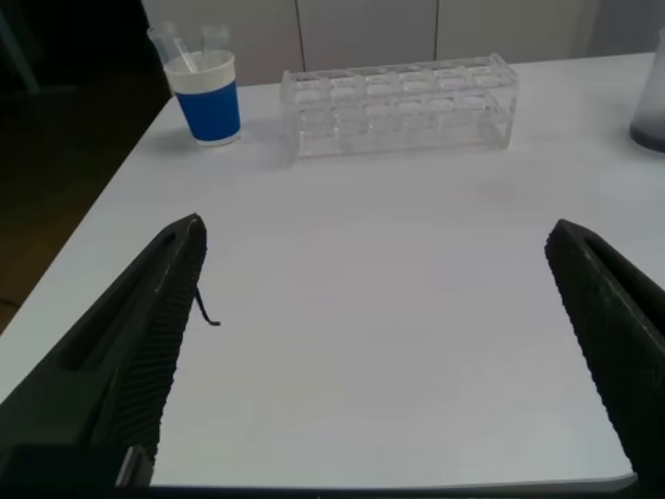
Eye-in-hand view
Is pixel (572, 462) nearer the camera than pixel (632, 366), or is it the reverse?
pixel (632, 366)

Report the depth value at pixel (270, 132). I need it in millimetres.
551

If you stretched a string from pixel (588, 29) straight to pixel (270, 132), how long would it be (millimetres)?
908

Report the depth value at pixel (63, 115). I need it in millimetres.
2757

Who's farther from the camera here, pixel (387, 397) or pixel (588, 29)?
pixel (588, 29)

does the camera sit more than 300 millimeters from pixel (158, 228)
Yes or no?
yes

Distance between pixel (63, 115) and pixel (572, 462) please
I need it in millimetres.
3238

